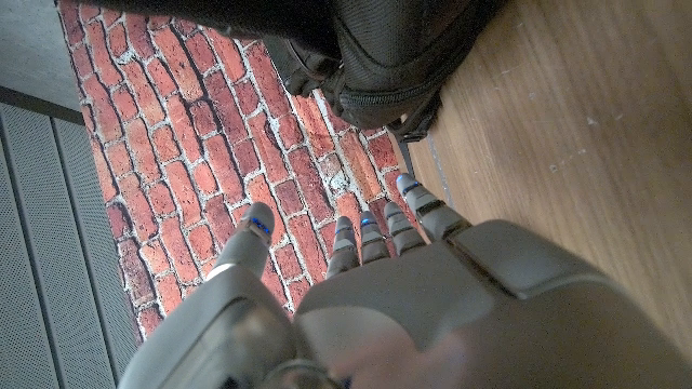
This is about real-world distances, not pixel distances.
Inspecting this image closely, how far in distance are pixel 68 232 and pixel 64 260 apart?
13.1 cm

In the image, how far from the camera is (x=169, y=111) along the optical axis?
0.682 metres

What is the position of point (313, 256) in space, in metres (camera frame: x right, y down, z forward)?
(-0.074, 0.137, 0.641)

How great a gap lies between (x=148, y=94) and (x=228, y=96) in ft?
0.780

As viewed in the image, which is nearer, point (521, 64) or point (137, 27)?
point (521, 64)

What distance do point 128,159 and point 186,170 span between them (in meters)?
0.177

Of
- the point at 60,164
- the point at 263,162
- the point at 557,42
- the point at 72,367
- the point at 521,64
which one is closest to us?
the point at 557,42

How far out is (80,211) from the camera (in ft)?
4.152

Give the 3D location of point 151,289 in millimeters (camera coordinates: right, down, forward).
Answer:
(-525, 226, 669)

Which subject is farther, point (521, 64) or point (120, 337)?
point (120, 337)

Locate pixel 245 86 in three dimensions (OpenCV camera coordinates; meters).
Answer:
(-0.260, -0.288, 0.660)

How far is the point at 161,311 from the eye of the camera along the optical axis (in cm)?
66.4

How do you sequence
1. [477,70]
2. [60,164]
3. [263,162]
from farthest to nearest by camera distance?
[60,164] > [263,162] > [477,70]

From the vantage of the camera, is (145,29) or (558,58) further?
(145,29)

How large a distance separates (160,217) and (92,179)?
1.149 meters

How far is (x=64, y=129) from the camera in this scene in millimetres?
1318

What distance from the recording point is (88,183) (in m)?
1.343

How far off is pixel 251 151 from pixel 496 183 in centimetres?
59.8

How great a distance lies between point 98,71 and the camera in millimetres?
695

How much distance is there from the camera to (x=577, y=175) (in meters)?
0.140

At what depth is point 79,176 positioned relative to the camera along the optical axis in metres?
1.311

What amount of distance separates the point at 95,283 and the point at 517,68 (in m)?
1.801

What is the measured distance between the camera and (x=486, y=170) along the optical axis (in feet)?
0.756
